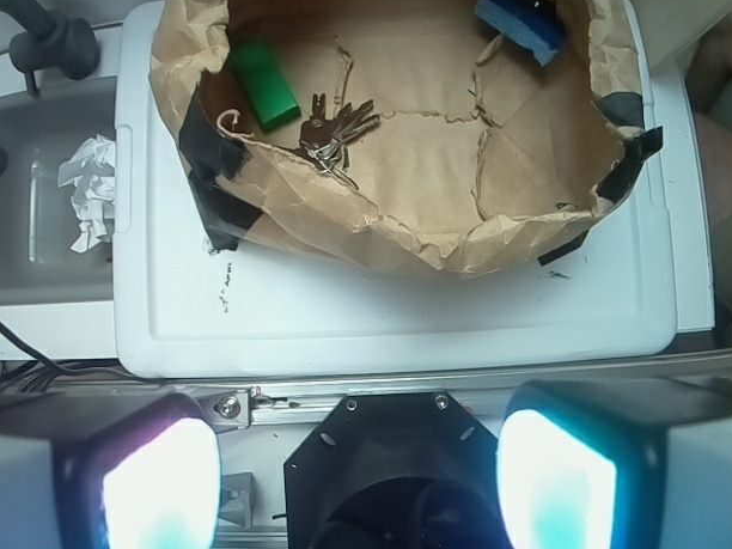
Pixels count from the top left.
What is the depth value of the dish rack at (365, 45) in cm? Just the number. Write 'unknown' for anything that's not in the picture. unknown
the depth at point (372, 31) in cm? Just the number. 29.5
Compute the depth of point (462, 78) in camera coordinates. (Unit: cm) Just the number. 29.5
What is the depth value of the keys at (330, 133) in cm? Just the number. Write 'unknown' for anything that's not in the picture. 28.4
